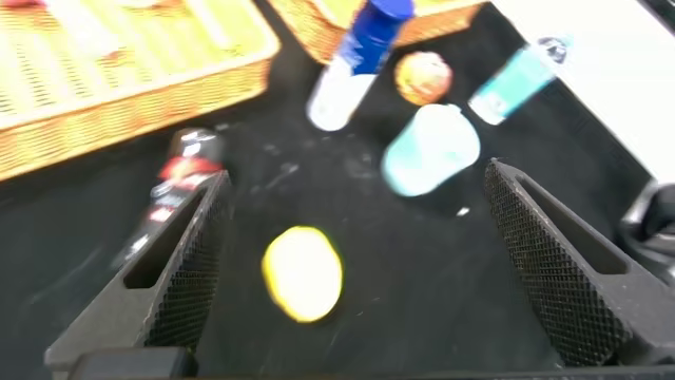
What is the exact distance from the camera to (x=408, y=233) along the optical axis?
40.4 centimetres

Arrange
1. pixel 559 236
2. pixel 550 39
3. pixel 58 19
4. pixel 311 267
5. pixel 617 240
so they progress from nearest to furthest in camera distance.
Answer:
pixel 559 236
pixel 311 267
pixel 58 19
pixel 550 39
pixel 617 240

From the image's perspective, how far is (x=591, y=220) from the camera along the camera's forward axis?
0.54m

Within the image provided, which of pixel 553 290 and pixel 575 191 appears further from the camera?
pixel 575 191

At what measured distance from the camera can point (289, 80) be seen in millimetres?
444

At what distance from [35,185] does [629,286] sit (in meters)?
0.38

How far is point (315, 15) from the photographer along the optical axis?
0.44 m

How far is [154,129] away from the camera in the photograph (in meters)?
0.35

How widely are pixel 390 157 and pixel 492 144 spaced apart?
22.7cm

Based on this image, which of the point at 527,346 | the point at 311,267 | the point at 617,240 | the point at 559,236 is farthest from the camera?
the point at 617,240

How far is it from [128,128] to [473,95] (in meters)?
0.52

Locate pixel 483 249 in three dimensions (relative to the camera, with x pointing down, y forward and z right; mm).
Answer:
(78, 434, 196)

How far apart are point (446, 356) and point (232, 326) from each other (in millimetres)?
219

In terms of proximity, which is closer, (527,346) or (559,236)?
(559,236)

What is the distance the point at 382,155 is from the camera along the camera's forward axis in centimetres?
44.5

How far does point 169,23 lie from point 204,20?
0.132 feet

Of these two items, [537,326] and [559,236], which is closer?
[559,236]

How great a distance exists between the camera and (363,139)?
44.6 centimetres

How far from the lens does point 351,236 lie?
37.4cm

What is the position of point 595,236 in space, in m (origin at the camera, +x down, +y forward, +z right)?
(0.013, 0.088, 0.069)

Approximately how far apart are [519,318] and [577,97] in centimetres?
54.6

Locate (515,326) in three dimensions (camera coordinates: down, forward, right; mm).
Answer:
(163, 399, 218)

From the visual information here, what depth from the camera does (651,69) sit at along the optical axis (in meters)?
0.64
